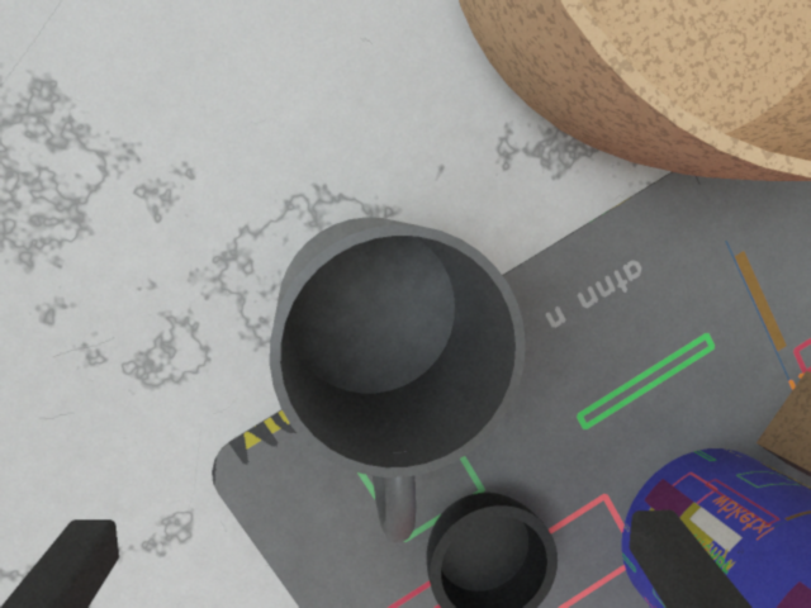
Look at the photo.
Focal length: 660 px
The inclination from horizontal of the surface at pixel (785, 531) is 89 deg.
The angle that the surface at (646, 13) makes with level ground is 0 deg.
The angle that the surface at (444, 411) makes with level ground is 90 deg.
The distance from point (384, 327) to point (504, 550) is 11.6cm.
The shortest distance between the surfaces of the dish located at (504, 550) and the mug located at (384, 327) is 3.2cm.
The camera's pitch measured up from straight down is 13 deg.
